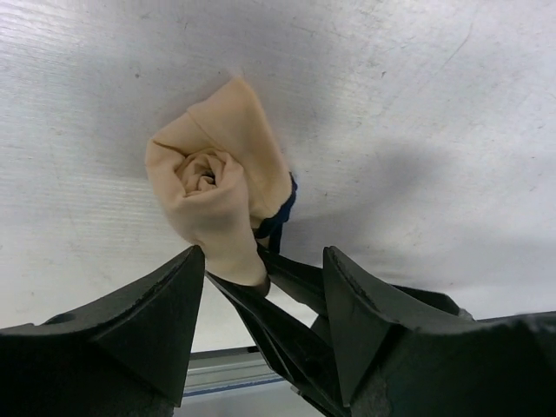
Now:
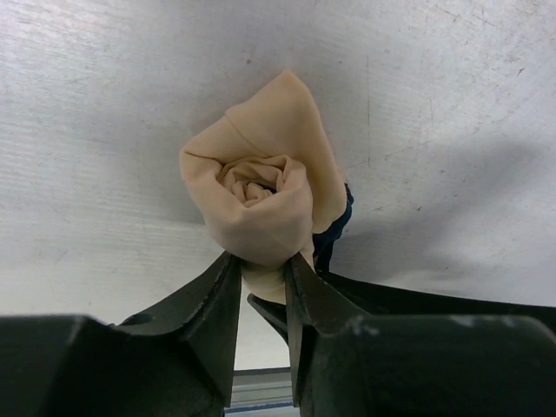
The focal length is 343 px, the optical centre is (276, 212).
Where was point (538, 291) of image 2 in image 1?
[462, 265]
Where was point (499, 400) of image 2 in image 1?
on the gripper
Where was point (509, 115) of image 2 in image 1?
[385, 110]
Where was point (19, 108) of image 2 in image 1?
out of view
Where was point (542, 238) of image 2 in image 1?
[450, 216]
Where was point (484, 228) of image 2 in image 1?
[392, 209]
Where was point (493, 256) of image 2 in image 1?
[409, 234]
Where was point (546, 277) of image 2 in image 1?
[466, 252]
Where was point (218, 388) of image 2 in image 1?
on the gripper
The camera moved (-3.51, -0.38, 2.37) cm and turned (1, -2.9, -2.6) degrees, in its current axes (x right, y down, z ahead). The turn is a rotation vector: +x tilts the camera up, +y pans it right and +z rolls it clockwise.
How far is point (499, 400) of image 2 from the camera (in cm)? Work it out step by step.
In image 1: it moves with the camera, so can't triangulate
Depth ≈ 2.8 cm
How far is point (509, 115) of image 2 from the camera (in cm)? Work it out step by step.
In image 1: (385, 110)
Lens distortion: small
Without the rotation = (385, 110) rotated by (-1, 2.9, 2.6) degrees = (408, 120)
Disparity in x = 408 - 509 = -101 px
Pixels from centre = 408 - 276 = 132 px
Depth = (focal length * move right - pixels from centre * move ahead) / disparity = (343 * (-3.51) - 132 * 2.37) / (-101) = (-1203.93 - 312.84) / (-101) = -1516.77 / (-101) = 15.0 cm
